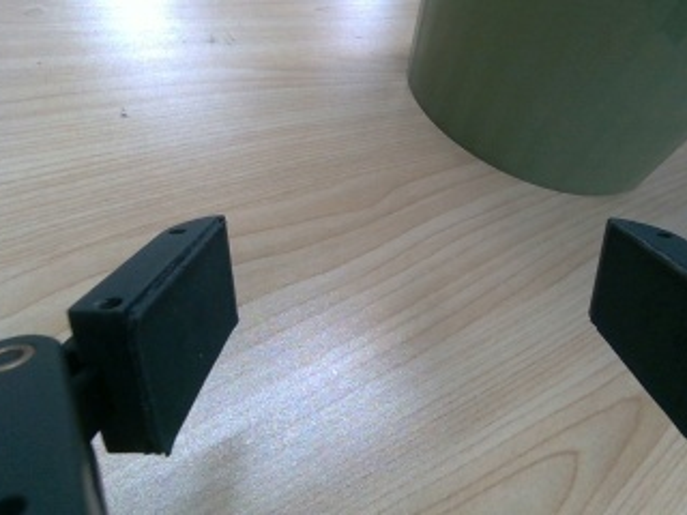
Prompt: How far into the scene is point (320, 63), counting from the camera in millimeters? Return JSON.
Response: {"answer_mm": 268}

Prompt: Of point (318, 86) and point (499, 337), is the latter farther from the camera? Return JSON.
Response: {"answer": false}

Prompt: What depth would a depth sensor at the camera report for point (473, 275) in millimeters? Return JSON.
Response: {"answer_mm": 189}

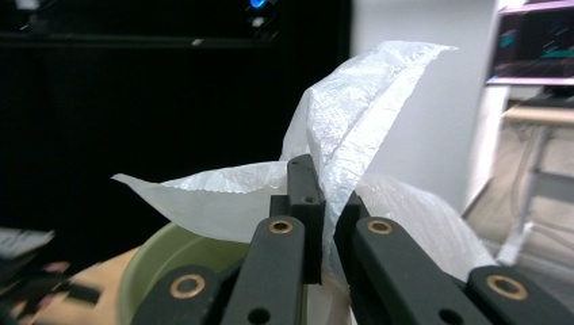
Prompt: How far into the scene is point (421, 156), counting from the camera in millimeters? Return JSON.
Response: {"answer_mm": 1747}

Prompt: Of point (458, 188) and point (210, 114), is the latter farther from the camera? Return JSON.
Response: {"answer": false}

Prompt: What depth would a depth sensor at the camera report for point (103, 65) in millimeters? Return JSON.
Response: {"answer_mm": 1062}

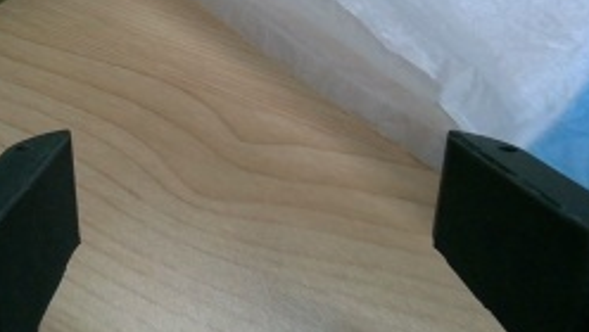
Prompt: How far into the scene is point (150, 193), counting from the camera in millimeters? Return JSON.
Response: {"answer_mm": 150}

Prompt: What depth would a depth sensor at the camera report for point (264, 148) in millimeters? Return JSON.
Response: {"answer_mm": 165}

